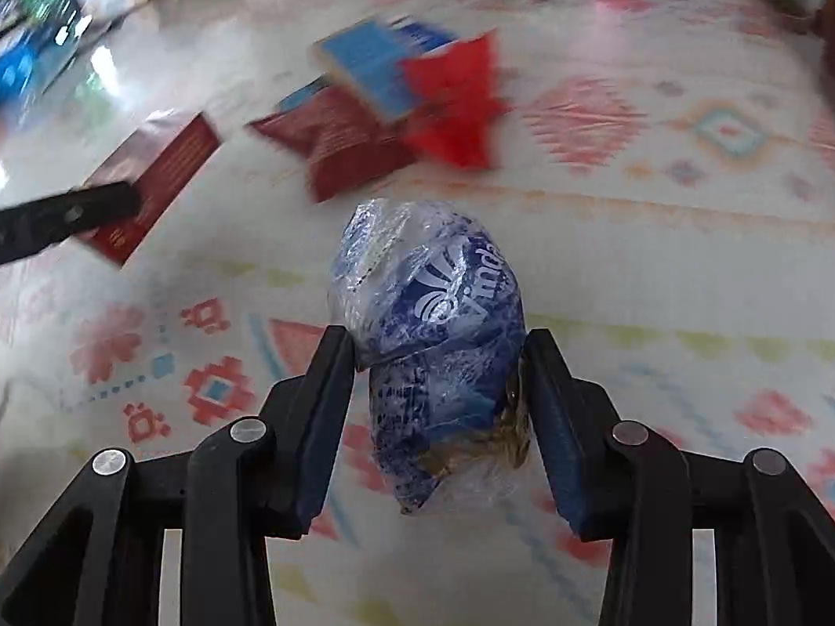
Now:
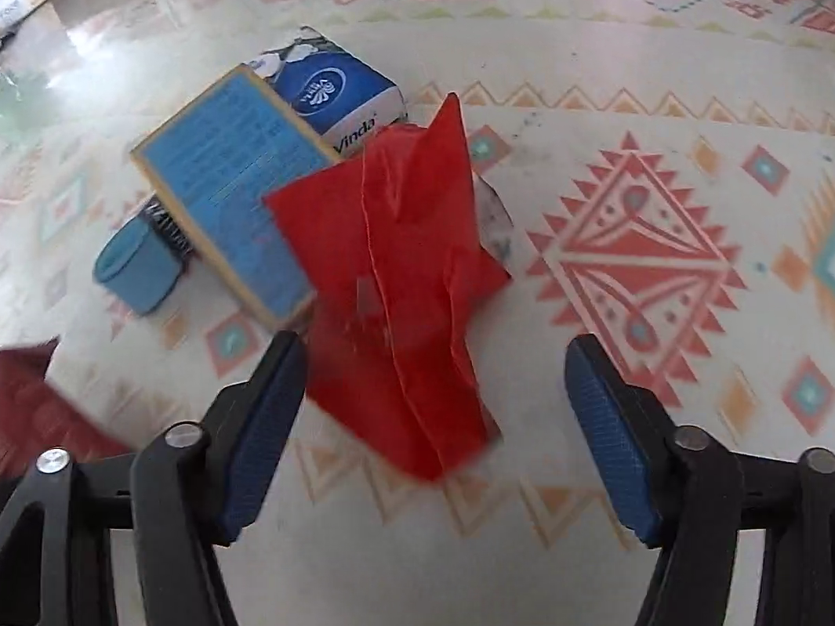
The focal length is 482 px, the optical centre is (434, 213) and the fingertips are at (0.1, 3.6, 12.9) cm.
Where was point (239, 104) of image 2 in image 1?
[374, 34]
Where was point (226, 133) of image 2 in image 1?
[369, 43]
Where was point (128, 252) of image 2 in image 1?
[301, 97]
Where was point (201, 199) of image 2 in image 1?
[357, 66]
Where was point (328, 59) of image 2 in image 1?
[415, 27]
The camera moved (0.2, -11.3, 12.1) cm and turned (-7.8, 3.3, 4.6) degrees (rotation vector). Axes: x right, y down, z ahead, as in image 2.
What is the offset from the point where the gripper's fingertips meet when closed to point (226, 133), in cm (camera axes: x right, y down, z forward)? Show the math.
Match in image 1: (369, 43)
Lens distortion: large, but it has little effect on this depth
Corrected for the turn = (369, 43) rotated by (7.8, -3.3, -4.6) degrees = (318, -30)
Disparity in y = -30 − 133 = -163 px
Pixels from centre = -30 − 213 = -243 px
Depth = (focal length × move down − pixels from centre × move ahead) ÷ disparity = (482 × (-11.3) − (-243) × 12.1) ÷ (-163) = (-5446.6 − (-2940.3)) ÷ (-163) = -2506.3 ÷ (-163) = 15.4 cm
Right of the camera ≈ -7.1 cm
Down from the camera ≈ -2.8 cm
Offset = (right, down, depth) − fingertips = (-7.1, -2.8, 15.4) − (0.1, 3.6, 12.9) = (-7.2, -6.4, 2.5) cm
Between the fingers? no
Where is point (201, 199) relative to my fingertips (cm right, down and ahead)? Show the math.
Match in image 1: (357, 66)
Lens distortion: large, but it has little effect on this depth
Corrected for the turn = (357, 66) rotated by (7.8, -3.3, -4.6) degrees = (308, -3)
Disparity in y = -3 − 199 = -202 px
Pixels from centre = -3 − 213 = -216 px
Depth = (focal length × move down − pixels from centre × move ahead) ÷ disparity = (482 × (-11.3) − (-216) × 12.1) ÷ (-202) = (-5446.6 − (-2613.6)) ÷ (-202) = -2833 ÷ (-202) = 14.0 cm
Right of the camera ≈ -7.3 cm
Down from the camera ≈ -0.4 cm
Offset = (right, down, depth) − fingertips = (-7.3, -0.4, 14.0) − (0.1, 3.6, 12.9) = (-7.4, -4.0, 1.1) cm
Between the fingers? no
